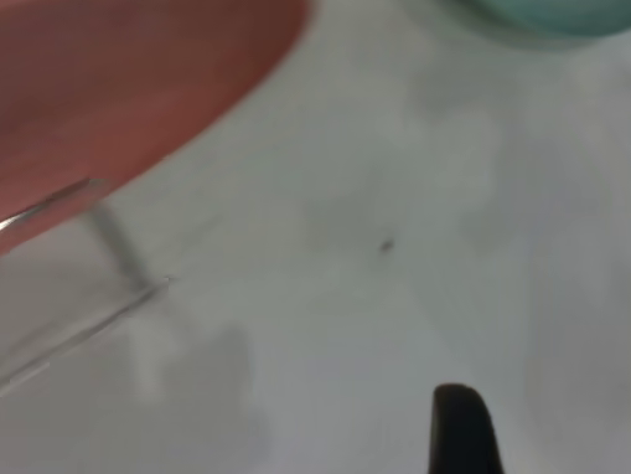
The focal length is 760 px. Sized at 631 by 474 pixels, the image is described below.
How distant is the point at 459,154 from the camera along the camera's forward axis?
0.388 m

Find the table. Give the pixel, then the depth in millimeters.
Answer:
(451, 209), 383 millimeters

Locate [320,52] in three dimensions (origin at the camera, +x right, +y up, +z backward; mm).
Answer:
(2, 87, -364)

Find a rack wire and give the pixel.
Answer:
(19, 219)

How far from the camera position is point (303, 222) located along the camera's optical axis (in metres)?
0.351

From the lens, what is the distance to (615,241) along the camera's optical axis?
16.64 inches

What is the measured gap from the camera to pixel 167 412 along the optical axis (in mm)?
317

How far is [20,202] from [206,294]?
85mm

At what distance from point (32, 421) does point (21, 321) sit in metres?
0.039

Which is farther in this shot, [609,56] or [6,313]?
[609,56]

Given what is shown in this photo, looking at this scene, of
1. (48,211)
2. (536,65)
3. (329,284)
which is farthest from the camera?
(536,65)

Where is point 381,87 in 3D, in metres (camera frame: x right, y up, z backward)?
(0.032, 0.073, -0.374)

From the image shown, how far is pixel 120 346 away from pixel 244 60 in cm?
13.7

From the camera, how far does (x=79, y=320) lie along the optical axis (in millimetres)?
309

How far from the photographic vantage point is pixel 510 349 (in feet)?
1.271

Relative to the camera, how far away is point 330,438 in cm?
34.3

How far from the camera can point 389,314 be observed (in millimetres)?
362

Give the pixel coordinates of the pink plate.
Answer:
(93, 98)

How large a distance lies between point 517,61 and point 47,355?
27.6cm

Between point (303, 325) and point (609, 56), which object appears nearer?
point (303, 325)
